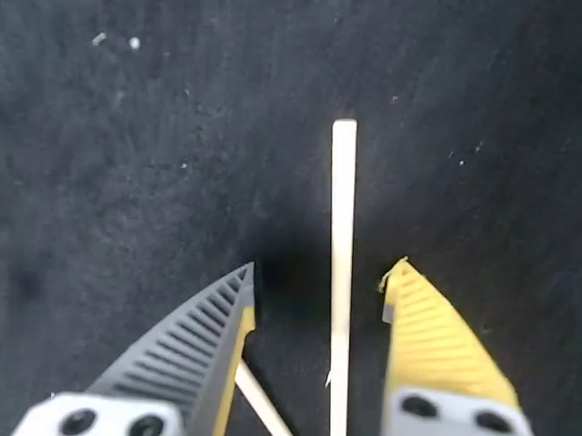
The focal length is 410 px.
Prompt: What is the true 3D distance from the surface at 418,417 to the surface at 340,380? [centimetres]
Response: About 7.4 cm, straight-line.

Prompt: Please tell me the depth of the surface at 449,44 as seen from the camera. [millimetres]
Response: I'd say 101 mm.

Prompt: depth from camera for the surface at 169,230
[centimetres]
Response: Looks like 12.0 cm.

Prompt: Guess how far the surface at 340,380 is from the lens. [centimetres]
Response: Estimated at 14.5 cm.

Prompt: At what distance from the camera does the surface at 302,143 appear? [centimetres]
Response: 11.0 cm or so.

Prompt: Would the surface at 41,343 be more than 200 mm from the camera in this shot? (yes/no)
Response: no

